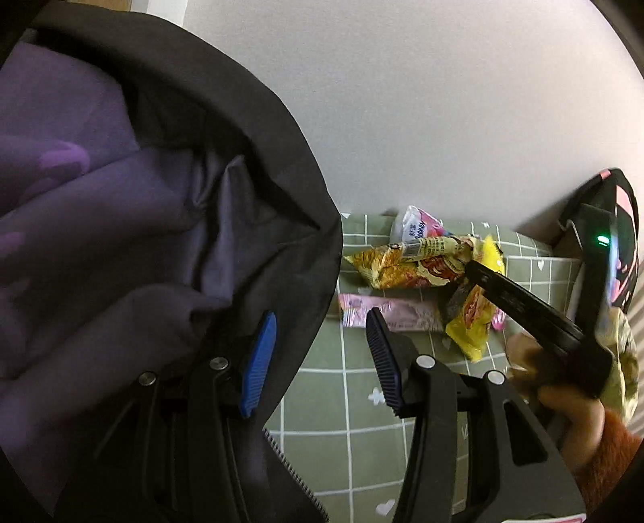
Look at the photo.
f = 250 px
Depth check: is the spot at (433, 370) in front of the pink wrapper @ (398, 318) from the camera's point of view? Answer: Yep
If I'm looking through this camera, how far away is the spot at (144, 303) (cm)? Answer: 9.5 cm
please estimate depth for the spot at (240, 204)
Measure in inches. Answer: 6.4 in
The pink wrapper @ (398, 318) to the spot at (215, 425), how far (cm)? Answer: 20.0 cm
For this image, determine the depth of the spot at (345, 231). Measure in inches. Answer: 10.6 in
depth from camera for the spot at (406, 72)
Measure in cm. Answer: 15.8 cm
